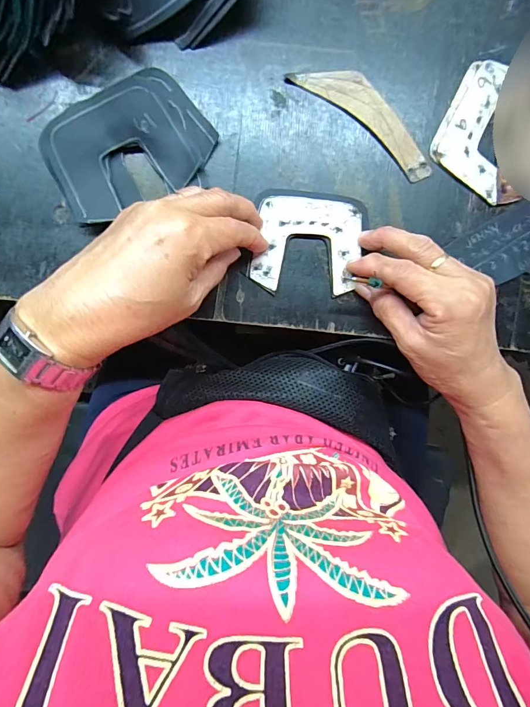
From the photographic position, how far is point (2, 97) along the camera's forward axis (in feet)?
0.873

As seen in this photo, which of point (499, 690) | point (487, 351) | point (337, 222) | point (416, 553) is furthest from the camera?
point (337, 222)

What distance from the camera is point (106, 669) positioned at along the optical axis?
0.157m

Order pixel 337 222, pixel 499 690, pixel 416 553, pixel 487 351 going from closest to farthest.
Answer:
pixel 499 690, pixel 416 553, pixel 487 351, pixel 337 222

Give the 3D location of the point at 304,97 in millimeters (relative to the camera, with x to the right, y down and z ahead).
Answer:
(30, -194, 279)

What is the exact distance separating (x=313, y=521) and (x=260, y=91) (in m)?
0.297

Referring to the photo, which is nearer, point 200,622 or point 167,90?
point 200,622

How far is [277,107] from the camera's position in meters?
0.279

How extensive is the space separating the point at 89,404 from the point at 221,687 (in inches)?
15.01

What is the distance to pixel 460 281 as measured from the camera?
9.68 inches

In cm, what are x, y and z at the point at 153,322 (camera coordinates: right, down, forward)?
(-6.5, -1.9, 22.4)

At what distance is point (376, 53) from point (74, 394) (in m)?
0.324

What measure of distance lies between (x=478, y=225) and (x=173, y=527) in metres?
0.307

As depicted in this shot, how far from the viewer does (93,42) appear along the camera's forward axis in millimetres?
262

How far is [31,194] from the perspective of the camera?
0.277 meters

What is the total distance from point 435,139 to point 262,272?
17.2cm

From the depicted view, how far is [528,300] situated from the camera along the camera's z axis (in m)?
0.314

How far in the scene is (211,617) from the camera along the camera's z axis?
0.174m

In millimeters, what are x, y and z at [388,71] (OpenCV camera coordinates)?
(94, -215, 279)

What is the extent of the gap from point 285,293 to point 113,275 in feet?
0.444

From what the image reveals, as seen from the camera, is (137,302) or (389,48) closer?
(137,302)

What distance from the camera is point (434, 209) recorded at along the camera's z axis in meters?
0.297
